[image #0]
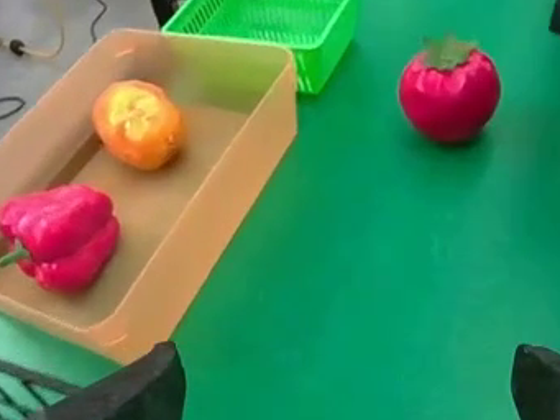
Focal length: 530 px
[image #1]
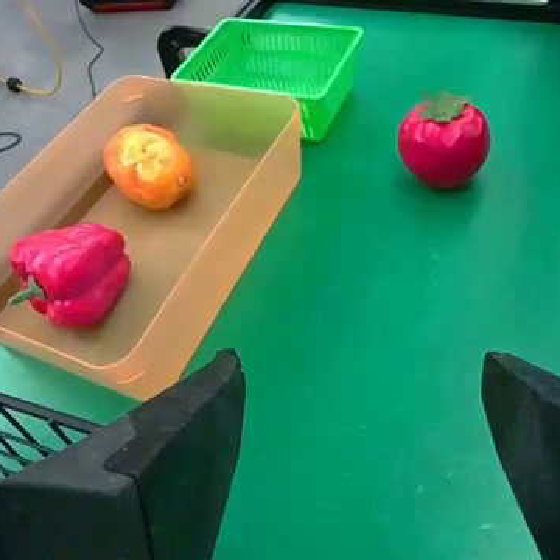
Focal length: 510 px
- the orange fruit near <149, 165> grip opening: 6.2 centimeters
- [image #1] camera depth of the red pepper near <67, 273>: 33.1 centimeters
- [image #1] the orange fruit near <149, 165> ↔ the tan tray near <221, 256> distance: 11.4 centimeters
